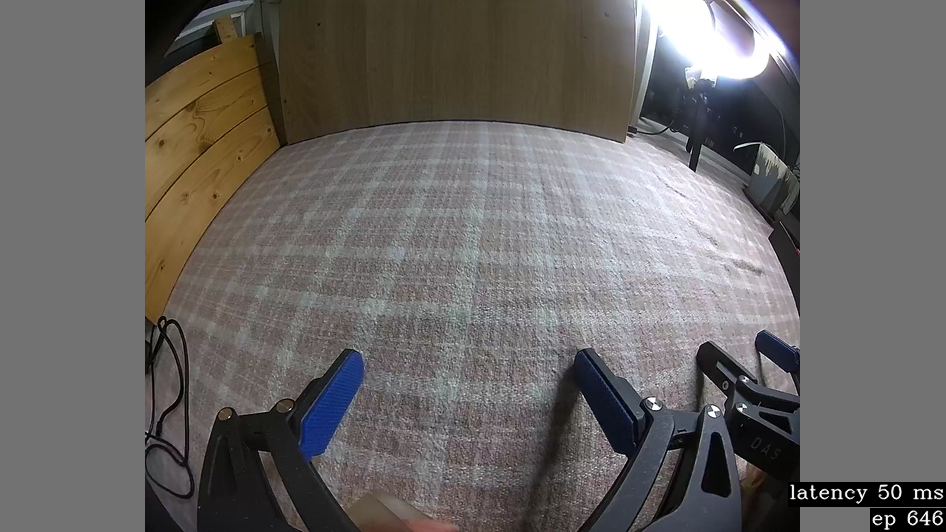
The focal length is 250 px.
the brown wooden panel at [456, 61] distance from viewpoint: 0.285 metres
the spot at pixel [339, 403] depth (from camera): 0.086 metres
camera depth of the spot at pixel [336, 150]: 0.311 metres
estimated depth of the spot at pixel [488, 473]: 0.092 metres
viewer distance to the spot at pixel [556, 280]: 0.165 metres
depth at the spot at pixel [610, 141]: 0.353 metres
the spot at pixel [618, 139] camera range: 0.353 metres
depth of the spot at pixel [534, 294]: 0.158 metres
